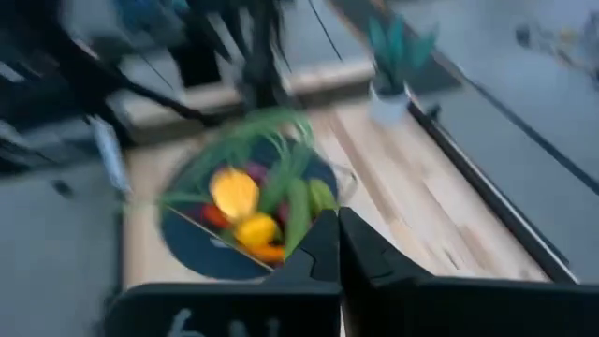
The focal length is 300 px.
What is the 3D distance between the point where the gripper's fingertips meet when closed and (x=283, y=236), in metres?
0.45

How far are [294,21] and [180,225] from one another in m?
2.56

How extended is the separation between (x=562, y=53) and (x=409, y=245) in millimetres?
3100

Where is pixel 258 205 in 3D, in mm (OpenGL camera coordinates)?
(-80, -65, -547)

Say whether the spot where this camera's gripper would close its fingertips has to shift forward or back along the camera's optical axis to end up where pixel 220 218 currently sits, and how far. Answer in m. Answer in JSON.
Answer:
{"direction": "forward", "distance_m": 0.486}

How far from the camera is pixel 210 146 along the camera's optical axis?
29.17 inches

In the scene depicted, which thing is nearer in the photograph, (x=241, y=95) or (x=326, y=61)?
(x=241, y=95)

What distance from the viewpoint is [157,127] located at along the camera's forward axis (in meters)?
0.77

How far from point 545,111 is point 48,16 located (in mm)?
2721

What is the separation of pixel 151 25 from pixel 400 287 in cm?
119.3

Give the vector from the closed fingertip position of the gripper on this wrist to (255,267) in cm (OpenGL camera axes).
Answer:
(-9.8, -16.2, -45.0)

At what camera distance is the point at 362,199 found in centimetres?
65.2

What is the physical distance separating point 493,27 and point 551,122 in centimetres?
137.0

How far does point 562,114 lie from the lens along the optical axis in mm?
2121

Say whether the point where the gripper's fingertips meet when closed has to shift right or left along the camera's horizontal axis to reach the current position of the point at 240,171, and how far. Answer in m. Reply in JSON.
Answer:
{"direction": "left", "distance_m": 0.128}

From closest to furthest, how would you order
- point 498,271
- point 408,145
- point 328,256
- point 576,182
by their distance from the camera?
point 328,256 < point 498,271 < point 408,145 < point 576,182

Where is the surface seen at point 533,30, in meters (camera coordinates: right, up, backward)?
(2.213, 1.333, -2.867)

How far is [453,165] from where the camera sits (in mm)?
709

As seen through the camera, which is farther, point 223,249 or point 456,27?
point 456,27

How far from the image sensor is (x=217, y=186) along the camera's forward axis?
0.53 m

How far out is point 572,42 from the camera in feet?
8.91

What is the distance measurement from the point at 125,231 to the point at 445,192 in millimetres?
677

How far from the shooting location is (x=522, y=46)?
2.69 meters

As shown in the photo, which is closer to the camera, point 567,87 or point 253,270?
point 253,270

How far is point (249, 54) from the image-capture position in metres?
0.69

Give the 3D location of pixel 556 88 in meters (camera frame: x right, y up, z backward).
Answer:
(1.958, 0.626, -2.312)

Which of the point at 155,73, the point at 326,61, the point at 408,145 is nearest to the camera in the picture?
the point at 408,145
